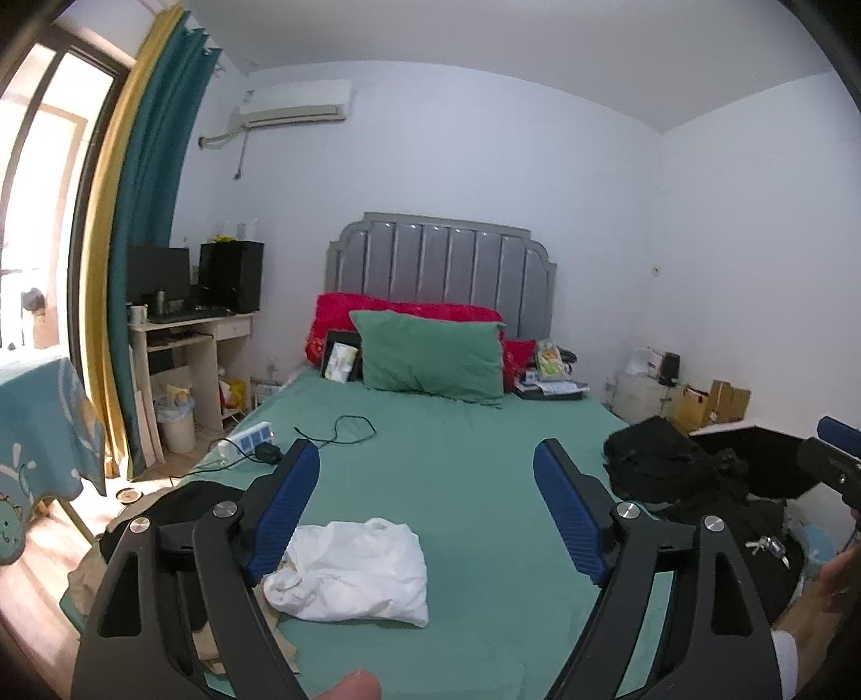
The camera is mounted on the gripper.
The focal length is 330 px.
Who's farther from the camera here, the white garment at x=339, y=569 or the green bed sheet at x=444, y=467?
the green bed sheet
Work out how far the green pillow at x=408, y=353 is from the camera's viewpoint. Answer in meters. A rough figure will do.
around 1.42 meters
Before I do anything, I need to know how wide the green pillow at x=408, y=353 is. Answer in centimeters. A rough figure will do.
around 32 centimeters
